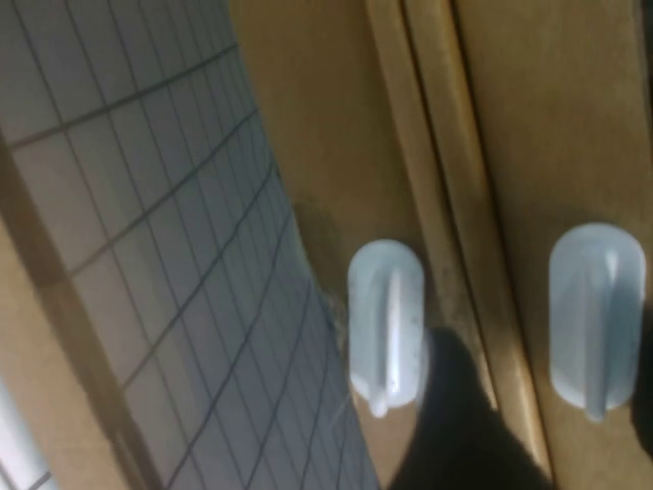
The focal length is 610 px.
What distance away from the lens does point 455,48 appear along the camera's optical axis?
0.103 m

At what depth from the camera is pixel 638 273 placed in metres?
0.108

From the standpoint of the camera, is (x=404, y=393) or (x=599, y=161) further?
(x=404, y=393)

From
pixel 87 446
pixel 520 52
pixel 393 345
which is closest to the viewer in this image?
pixel 520 52

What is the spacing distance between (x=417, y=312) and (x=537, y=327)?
0.023 meters

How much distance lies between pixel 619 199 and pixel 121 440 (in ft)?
0.509

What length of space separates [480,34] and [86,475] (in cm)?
17.0

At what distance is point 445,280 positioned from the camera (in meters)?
0.122

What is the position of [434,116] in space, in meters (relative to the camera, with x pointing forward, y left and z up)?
(0.108, -0.020, 0.024)

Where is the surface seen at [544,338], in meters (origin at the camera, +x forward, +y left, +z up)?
(0.122, -0.044, -0.017)

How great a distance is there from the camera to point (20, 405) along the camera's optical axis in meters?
0.191

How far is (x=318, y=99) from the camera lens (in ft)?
0.377

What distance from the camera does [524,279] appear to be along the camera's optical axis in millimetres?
118

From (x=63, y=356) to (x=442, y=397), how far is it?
0.410 feet

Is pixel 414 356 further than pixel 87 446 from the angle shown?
No

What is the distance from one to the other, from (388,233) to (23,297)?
107 millimetres

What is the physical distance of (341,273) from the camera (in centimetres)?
13.1

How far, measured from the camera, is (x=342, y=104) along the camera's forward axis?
0.114 metres

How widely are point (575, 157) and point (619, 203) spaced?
0.036 feet

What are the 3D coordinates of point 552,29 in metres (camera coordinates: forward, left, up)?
(0.097, -0.036, 0.035)

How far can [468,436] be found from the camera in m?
0.078

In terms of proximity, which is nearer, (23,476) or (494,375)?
(494,375)

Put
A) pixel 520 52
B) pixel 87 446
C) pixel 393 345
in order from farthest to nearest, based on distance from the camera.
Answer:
pixel 87 446 → pixel 393 345 → pixel 520 52
